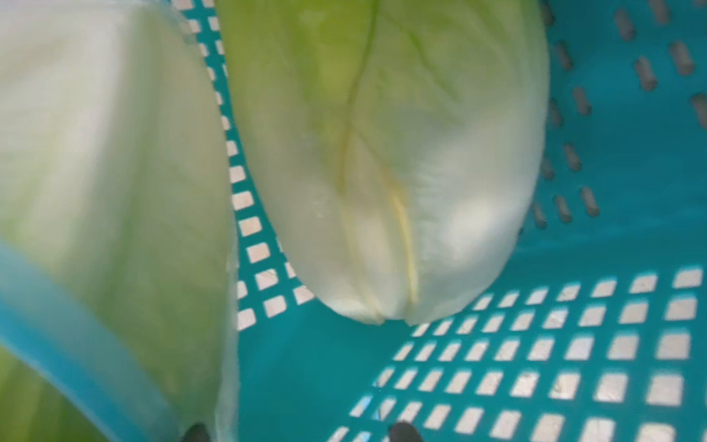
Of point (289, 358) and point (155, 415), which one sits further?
point (289, 358)

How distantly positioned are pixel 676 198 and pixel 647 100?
0.03 metres

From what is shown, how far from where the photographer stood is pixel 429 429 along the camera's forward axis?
0.15 metres

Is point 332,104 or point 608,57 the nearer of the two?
point 332,104

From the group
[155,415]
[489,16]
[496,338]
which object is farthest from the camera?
[496,338]

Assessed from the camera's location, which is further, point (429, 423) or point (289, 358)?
point (289, 358)

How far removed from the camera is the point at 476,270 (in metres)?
0.15

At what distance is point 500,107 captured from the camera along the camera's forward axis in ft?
0.40

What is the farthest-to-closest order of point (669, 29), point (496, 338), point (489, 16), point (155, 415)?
1. point (496, 338)
2. point (669, 29)
3. point (489, 16)
4. point (155, 415)

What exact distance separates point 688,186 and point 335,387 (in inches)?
5.08

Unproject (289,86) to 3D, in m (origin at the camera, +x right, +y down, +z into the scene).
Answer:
(-0.018, -0.034, 0.119)

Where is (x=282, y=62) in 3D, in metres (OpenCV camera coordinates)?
(-0.019, -0.039, 0.117)

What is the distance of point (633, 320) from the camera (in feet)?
0.47

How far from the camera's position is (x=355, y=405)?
0.558 ft

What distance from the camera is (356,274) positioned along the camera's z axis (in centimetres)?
14.4

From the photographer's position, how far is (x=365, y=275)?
14.4 cm

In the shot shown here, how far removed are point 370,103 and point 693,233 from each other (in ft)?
0.34

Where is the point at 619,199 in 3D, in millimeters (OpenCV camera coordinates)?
(84, -7, 158)

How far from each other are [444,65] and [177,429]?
0.10 metres

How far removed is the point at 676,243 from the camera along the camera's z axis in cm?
15.0

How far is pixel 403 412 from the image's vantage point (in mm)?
157

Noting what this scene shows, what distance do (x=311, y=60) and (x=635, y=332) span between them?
4.40 inches
